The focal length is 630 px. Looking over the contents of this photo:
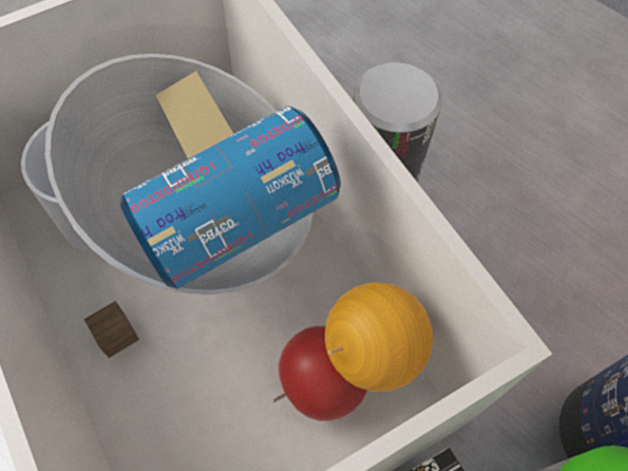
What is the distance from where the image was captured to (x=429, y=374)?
488 mm

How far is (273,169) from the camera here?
359 mm

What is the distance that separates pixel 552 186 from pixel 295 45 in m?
0.29

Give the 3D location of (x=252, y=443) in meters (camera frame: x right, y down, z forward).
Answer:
(-0.046, 0.154, 0.465)

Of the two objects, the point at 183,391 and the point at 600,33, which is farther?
the point at 600,33

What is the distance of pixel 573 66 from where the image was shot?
647mm

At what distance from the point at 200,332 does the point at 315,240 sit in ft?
0.41

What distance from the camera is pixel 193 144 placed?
0.43 metres

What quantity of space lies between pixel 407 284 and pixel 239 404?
0.16 metres

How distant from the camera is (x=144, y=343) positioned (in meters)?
0.50

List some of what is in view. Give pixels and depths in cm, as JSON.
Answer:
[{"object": "can", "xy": [232, 195], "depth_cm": 35.4}, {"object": "block", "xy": [111, 330], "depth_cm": 47.4}]

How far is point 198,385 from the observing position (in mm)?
483

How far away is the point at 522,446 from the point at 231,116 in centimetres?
33.6

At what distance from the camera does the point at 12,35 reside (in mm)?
438

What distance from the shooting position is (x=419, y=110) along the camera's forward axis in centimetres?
46.2

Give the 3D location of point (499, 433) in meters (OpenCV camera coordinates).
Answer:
(0.139, 0.148, 0.476)
